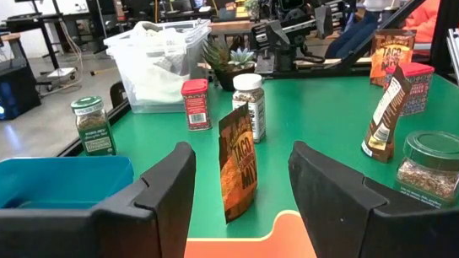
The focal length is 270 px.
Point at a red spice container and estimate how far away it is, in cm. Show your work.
Position in the image: (195, 86)
Endpoints: (193, 79), (198, 129)
Size in the image = sqrt((198 - 193)^2 + (129 - 79)^2) = 50 px
True size ≈ 9.9 cm
Depth = focal length * true size / size in the image = 270 * 9.9 / 50 = 53.5 cm
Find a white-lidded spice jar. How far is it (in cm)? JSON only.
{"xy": [248, 81], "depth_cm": 42.3}
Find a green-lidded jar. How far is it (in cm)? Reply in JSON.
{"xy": [431, 177], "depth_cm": 22.9}
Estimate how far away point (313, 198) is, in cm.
8.4
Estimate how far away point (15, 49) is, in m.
3.488
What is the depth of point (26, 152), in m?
2.340
